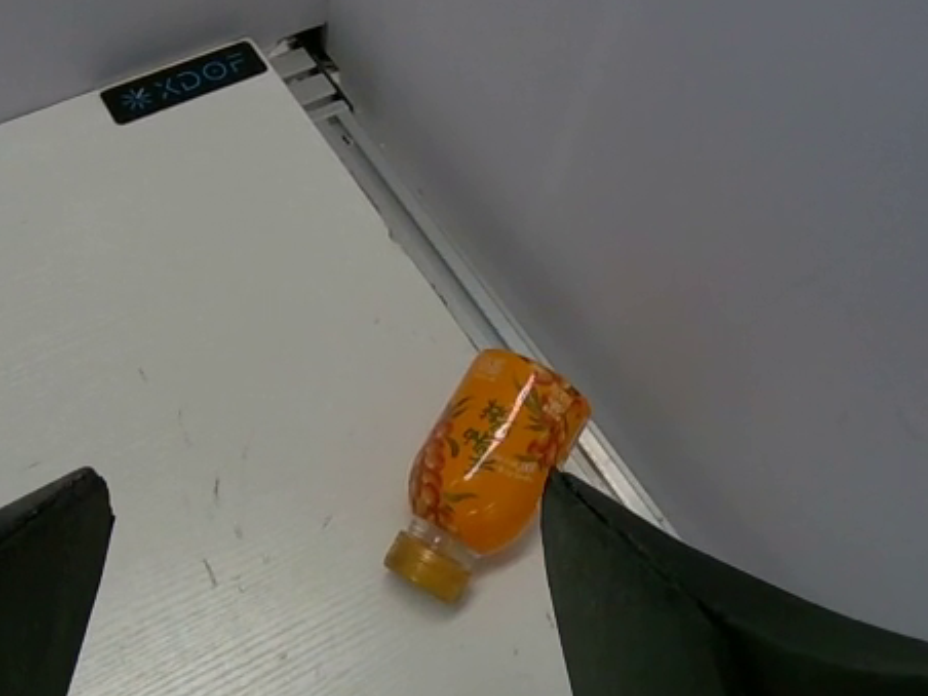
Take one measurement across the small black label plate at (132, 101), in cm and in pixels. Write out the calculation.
Physical size ≈ 11.0 cm
Edges: (108, 109), (258, 55)
Apparent size = √((258 − 108)² + (109 − 55)²) = 159 px
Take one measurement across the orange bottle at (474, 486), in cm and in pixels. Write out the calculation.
Physical size ≈ 11.6 cm
Edges: (419, 584), (543, 366)
Apparent size = √((543 − 419)² + (584 − 366)²) = 251 px
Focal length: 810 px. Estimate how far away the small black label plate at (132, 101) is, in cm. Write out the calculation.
Distance = focal length × physical size / apparent size = 810 × 11.0 / 159 = 56.0 cm
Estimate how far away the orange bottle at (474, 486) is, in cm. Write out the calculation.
Distance = focal length × physical size / apparent size = 810 × 11.6 / 251 = 37.4 cm
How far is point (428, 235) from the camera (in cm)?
51.8
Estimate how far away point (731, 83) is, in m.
0.302
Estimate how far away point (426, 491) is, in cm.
37.3
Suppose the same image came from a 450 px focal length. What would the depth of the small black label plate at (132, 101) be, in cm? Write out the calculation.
Distance = focal length × physical size / apparent size = 450 × 11.0 / 159 = 31.1 cm
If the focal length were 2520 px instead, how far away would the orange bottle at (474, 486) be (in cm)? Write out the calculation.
Distance = focal length × physical size / apparent size = 2520 × 11.6 / 251 = 116.5 cm
